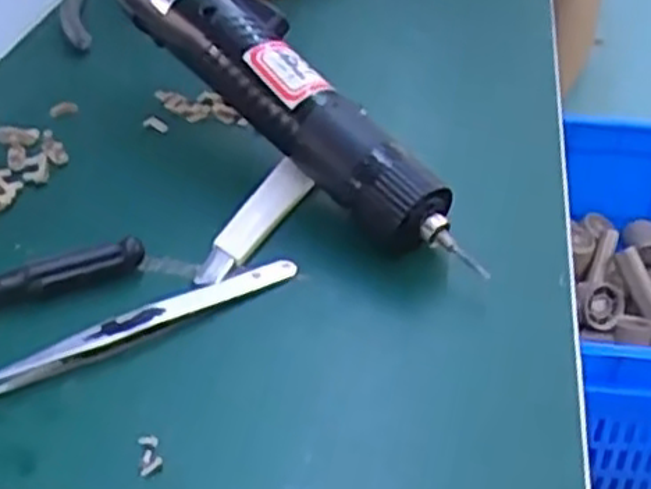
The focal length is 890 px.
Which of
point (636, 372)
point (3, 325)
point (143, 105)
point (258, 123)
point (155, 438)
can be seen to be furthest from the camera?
point (636, 372)

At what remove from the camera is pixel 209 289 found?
1.119 ft

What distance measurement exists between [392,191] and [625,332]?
32.08 inches

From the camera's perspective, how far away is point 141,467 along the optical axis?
0.914 ft

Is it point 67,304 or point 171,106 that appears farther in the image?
point 171,106

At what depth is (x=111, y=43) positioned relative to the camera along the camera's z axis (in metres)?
0.496

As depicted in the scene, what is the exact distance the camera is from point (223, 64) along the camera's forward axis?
398 mm

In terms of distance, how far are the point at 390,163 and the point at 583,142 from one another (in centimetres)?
94.9

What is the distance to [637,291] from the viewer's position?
1.150 m

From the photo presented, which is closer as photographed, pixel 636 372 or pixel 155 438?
pixel 155 438

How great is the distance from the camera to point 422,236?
35.3cm

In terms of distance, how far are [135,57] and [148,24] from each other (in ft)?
0.212

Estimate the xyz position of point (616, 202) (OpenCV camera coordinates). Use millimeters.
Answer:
(418, -60, 1264)

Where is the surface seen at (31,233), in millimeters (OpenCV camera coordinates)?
(-120, -5, 372)

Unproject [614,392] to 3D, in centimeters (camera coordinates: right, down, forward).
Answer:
(28.6, 14.6, 87.0)

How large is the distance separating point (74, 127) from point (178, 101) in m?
0.051

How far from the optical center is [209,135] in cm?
43.6

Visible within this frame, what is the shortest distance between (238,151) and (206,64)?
0.146 feet

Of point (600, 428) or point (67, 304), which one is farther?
point (600, 428)

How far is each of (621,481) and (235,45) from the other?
0.731 meters

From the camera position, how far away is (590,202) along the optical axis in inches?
49.67

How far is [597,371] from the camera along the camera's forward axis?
2.865ft

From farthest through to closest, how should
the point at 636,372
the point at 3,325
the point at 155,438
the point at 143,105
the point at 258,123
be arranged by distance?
1. the point at 636,372
2. the point at 143,105
3. the point at 258,123
4. the point at 3,325
5. the point at 155,438
